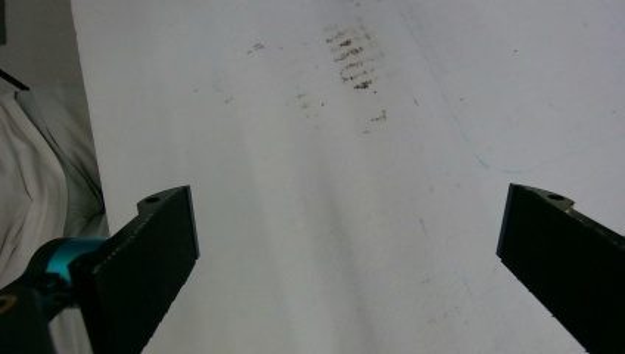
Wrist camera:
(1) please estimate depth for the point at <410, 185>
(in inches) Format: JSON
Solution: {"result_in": 10.1}
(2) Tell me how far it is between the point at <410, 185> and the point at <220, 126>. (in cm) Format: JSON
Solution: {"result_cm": 16.7}
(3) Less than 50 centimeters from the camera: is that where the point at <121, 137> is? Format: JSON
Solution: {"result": true}
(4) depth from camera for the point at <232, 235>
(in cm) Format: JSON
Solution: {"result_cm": 25.2}
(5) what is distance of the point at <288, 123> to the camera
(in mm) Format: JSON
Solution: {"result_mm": 274}
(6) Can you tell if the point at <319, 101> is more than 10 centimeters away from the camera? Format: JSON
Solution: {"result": true}
